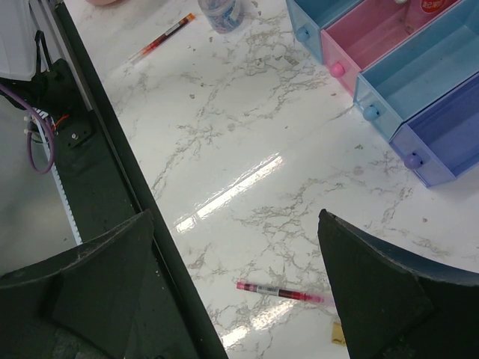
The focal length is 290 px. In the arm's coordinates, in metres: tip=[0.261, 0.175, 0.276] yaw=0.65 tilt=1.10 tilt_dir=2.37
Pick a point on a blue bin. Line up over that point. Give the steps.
Blue bin: pixel (438, 59)
Going straight down, the gripper lands at: (292, 235)
Offset right in the picture ≈ 0.199 m
Offset up in the picture ≈ 0.219 m
Picture right, in the arm's axes = (cos(yaw), sin(yaw)) = (cos(0.65), sin(0.65)) = (0.796, 0.605)
Picture up, in the arm's axes = (-sin(yaw), cos(yaw)) = (-0.605, 0.796)
Move = offset right × picture right + offset up × picture up = 0.199 × (0.796, 0.605) + 0.219 × (-0.605, 0.796) = (0.026, 0.295) m
Target = tip + move = (0.261, 0.175) + (0.026, 0.295) = (0.287, 0.470) m
Distance to move = √(0.026² + 0.295²) = 0.296 m
Lined up before moving (within 0.02 m)? 0.296 ≥ 0.02, so no
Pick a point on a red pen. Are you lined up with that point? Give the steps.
Red pen: pixel (292, 295)
Going straight down, the gripper lands at: (292, 235)
Offset right in the picture ≈ -0.002 m
Offset up in the picture ≈ -0.076 m
Picture right, in the arm's axes = (cos(yaw), sin(yaw)) = (cos(0.65), sin(0.65)) = (0.796, 0.605)
Picture up, in the arm's axes = (-sin(yaw), cos(yaw)) = (-0.605, 0.796)
Move = offset right × picture right + offset up × picture up = -0.002 × (0.796, 0.605) + (-0.076) × (-0.605, 0.796) = (0.044, -0.062) m
Target = tip + move = (0.261, 0.175) + (0.044, -0.062) = (0.305, 0.113) m
Distance to move = √(0.044² + (-0.062)²) = 0.076 m
Lined up (within 0.02 m)? 0.076 ≥ 0.02, so no
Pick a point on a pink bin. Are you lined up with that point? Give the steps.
Pink bin: pixel (371, 29)
Going straight down, the gripper lands at: (292, 235)
Offset right in the picture ≈ 0.125 m
Offset up in the picture ≈ 0.279 m
Picture right, in the arm's axes = (cos(yaw), sin(yaw)) = (cos(0.65), sin(0.65)) = (0.796, 0.605)
Picture up, in the arm's axes = (-sin(yaw), cos(yaw)) = (-0.605, 0.796)
Move = offset right × picture right + offset up × picture up = 0.125 × (0.796, 0.605) + 0.279 × (-0.605, 0.796) = (-0.069, 0.298) m
Target = tip + move = (0.261, 0.175) + (-0.069, 0.298) = (0.192, 0.473) m
Distance to move = √((-0.069)² + 0.298²) = 0.306 m
Lined up (within 0.02 m)? 0.306 ≥ 0.02, so no
